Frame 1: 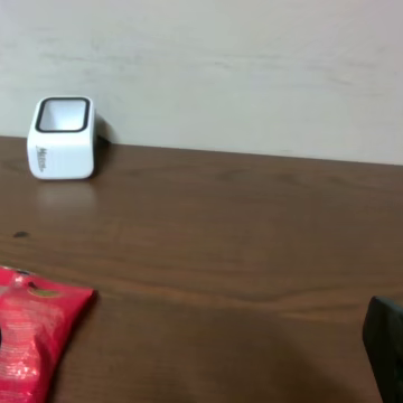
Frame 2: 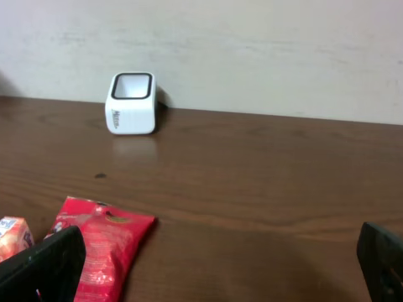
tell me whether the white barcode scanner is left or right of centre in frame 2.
left

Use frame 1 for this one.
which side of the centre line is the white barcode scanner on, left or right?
left

